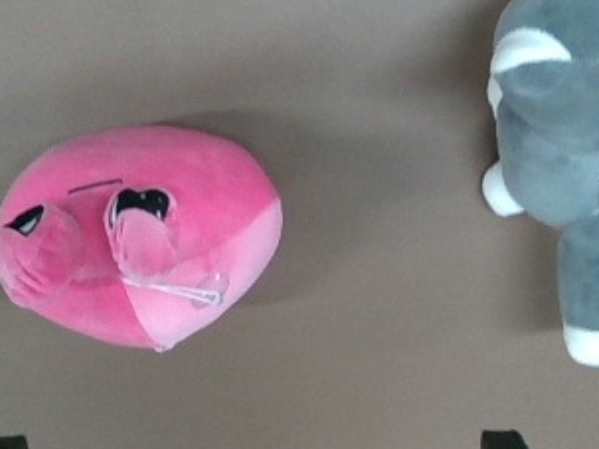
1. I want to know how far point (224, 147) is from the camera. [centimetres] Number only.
51.4
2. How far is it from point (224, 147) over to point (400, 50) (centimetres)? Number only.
14.8
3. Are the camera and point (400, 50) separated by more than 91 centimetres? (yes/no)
no
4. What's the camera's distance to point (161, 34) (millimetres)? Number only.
553
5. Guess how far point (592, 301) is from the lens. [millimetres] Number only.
486
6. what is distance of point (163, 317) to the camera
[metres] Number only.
0.471
